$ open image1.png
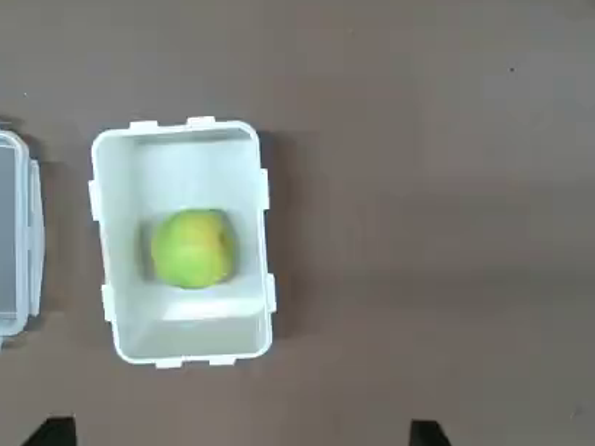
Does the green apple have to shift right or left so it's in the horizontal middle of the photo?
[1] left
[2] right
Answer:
2
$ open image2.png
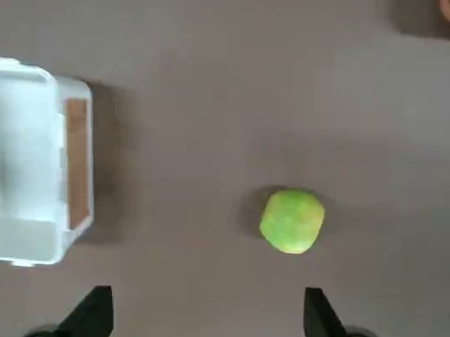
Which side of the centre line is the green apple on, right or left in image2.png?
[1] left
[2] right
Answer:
2
